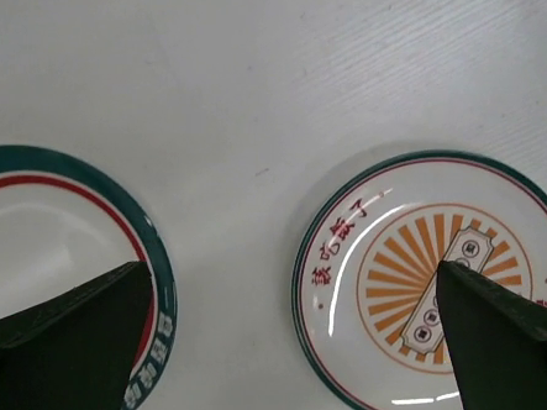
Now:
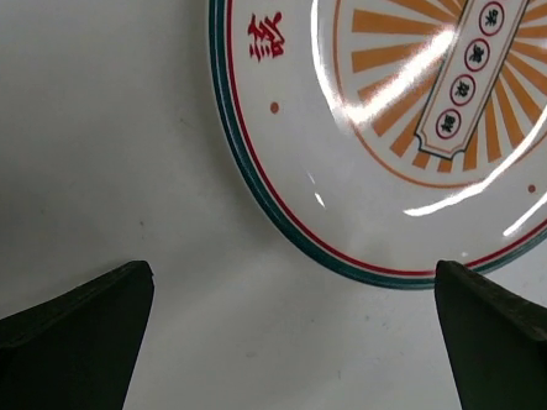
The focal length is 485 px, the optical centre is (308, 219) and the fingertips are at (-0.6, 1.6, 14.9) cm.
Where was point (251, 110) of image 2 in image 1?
[307, 305]
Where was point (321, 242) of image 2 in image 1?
[330, 374]
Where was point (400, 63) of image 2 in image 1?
[393, 298]
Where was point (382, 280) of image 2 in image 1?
out of view
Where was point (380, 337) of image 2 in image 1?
out of view
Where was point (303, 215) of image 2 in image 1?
[324, 359]
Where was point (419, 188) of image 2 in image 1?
[402, 366]
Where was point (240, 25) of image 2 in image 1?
[308, 269]
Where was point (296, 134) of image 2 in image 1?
[331, 320]
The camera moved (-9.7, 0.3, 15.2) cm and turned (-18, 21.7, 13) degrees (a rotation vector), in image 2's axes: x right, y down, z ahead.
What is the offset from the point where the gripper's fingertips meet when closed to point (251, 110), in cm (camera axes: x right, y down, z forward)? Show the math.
Same point in image 1: (307, 305)
Lens distortion: small
Without the rotation = (307, 305) rotated by (18, -21.7, -13) degrees = (118, 172)
Shift in x = 118 - 251 = -133 px
Pixels from centre = 118 - 308 = -190 px
Depth = (focal length · move right - pixels from centre · move ahead) / shift = (485 · (-9.7) - (-190) · 15.2) / (-133) = (-4704.5 - (-2888)) / (-133) = -1816.5 / (-133) = 13.7 cm
Right of the camera = (x - centre x) · depth / focal length = (251 - 308) · 13.7 / 485 = -1.6 cm
Down from the camera = (y - centre y) · depth / focal length = (110 - 219) · 13.7 / 485 = -3.1 cm
From the fingertips = (right, down, depth) - fingertips = (-1.6, -3.1, 13.7) - (-0.6, 1.6, 14.9) = (-1.0, -4.7, -1.2) cm
Between the fingers? no
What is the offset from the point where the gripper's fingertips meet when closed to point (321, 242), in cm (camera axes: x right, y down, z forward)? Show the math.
Same point in image 1: (330, 374)
Lens distortion: small
Without the rotation = (330, 374) rotated by (18, -21.7, -13) degrees = (162, 232)
Shift in x = 162 - 321 = -159 px
Pixels from centre = 162 - 308 = -146 px
Depth = (focal length · move right - pixels from centre · move ahead) / shift = (485 · (-9.7) - (-146) · 15.2) / (-159) = (-4704.5 - (-2219.2)) / (-159) = -2485.3 / (-159) = 15.6 cm
Right of the camera = (x - centre x) · depth / focal length = (321 - 308) · 15.6 / 485 = 0.4 cm
Down from the camera = (y - centre y) · depth / focal length = (242 - 219) · 15.6 / 485 = 0.7 cm
From the fingertips = (right, down, depth) - fingertips = (0.4, 0.7, 15.6) - (-0.6, 1.6, 14.9) = (1.0, -0.9, 0.7) cm
Between the fingers? maybe
